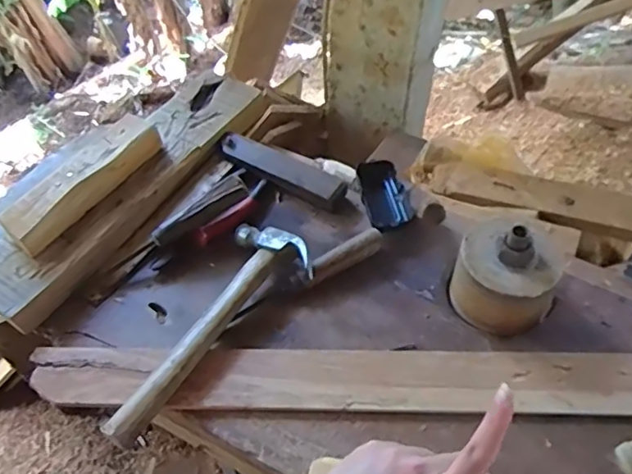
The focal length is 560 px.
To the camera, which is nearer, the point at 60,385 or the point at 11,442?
the point at 60,385

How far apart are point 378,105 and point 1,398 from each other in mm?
1279

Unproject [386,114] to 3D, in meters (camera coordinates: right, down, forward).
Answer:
(0.118, -0.206, 0.946)

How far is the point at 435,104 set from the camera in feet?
9.062

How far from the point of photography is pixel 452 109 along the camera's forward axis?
2599 mm

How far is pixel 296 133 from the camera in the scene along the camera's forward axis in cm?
96.2

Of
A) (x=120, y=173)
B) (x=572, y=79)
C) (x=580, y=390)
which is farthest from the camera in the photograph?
(x=572, y=79)

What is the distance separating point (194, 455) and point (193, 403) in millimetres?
788

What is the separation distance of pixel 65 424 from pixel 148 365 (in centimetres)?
99.0

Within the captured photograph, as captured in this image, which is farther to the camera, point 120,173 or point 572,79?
point 572,79

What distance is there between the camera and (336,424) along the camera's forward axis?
54.4 cm

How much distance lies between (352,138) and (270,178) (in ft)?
1.134

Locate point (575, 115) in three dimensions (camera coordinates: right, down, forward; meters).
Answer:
(0.917, -0.431, 2.013)

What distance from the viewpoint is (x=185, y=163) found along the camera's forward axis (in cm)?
73.0

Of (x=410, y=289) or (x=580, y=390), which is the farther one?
(x=410, y=289)

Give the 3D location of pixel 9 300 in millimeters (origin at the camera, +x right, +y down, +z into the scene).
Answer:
(-335, 69, 599)

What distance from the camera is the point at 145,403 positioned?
529 millimetres

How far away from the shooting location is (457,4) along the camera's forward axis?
186.6 cm

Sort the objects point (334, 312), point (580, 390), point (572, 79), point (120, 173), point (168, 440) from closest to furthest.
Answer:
point (580, 390) < point (334, 312) < point (120, 173) < point (168, 440) < point (572, 79)

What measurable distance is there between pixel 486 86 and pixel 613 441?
2.088 meters

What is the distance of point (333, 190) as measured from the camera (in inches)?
27.31

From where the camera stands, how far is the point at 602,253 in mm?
740

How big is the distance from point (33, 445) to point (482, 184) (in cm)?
125.4
